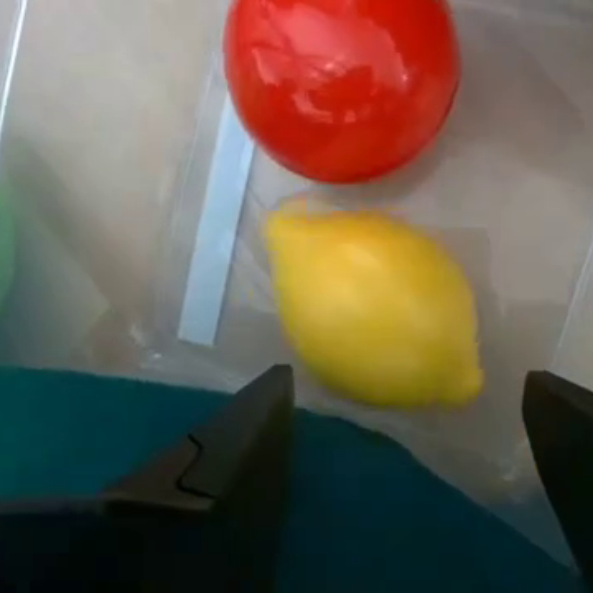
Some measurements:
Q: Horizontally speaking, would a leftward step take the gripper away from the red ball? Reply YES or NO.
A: NO
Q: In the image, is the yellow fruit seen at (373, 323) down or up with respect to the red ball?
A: down
